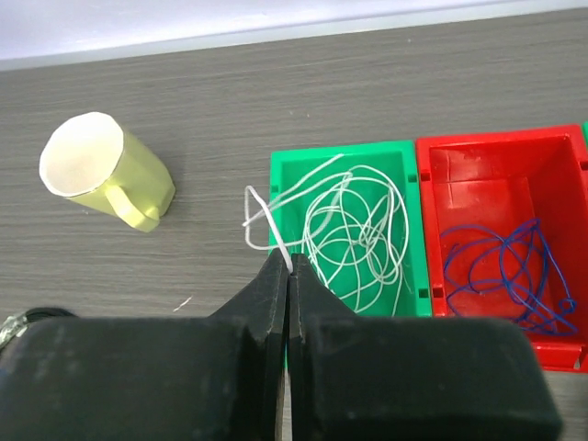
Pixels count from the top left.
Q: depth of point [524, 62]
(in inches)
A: 14.7 inches.
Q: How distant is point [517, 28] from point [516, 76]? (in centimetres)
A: 6.1 centimetres.
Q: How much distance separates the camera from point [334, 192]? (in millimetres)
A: 348 millimetres.
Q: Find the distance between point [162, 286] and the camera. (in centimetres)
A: 38.3 centimetres.
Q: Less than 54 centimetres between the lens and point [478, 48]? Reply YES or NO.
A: YES.
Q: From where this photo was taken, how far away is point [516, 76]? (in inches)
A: 14.6 inches.
